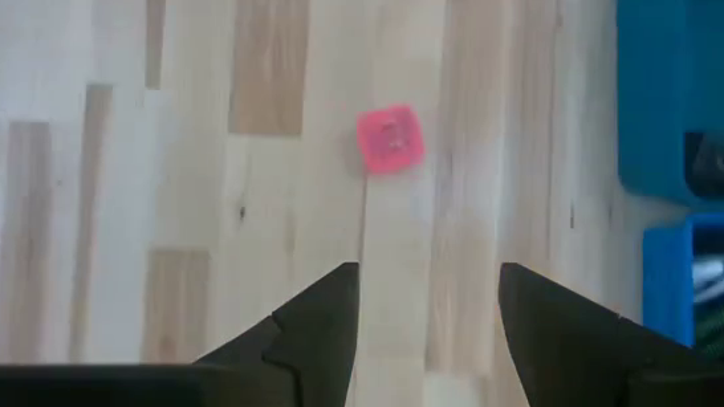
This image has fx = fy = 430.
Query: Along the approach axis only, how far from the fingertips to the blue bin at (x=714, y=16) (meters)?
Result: 0.230 meters
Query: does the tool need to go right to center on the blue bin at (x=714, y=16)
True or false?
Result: true
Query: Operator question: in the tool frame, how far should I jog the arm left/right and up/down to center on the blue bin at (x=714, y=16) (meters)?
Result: 0.215 meters right and 0.075 meters up
